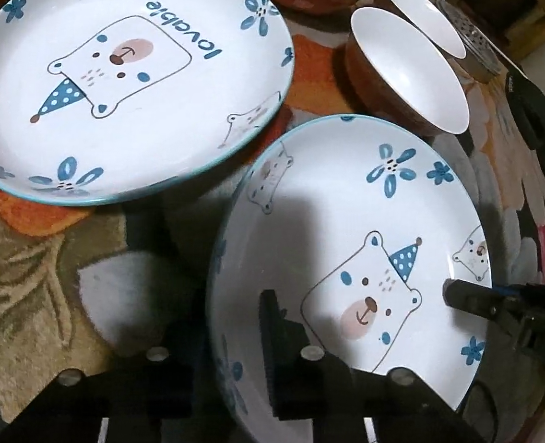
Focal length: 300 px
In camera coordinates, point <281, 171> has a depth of 137 mm.
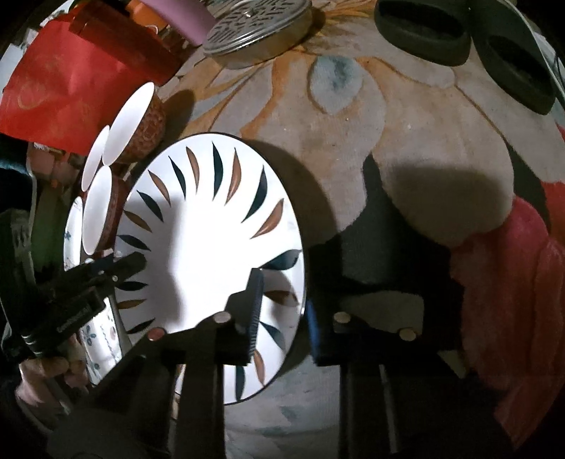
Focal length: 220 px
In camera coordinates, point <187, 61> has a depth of 254 mm.
